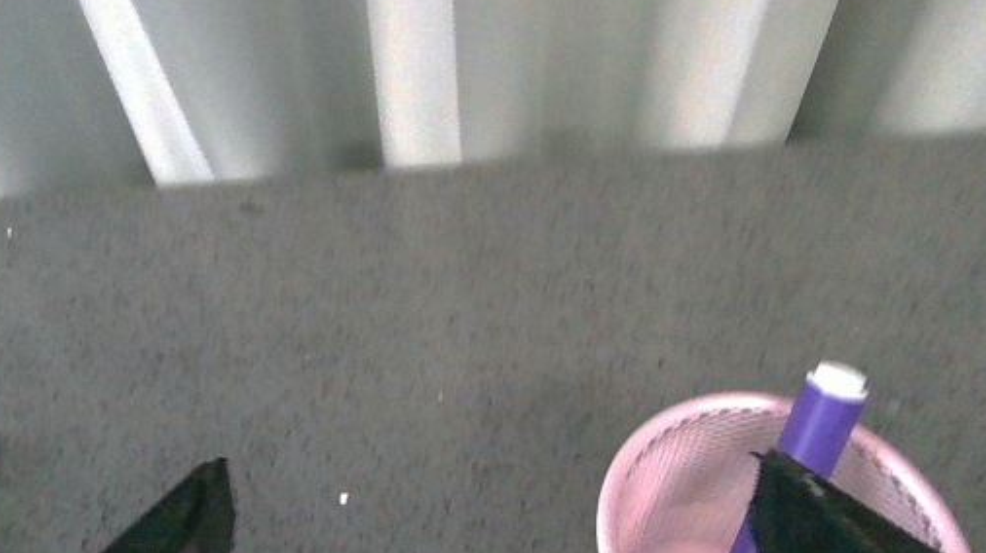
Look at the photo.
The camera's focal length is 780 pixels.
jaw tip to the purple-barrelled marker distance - 126mm
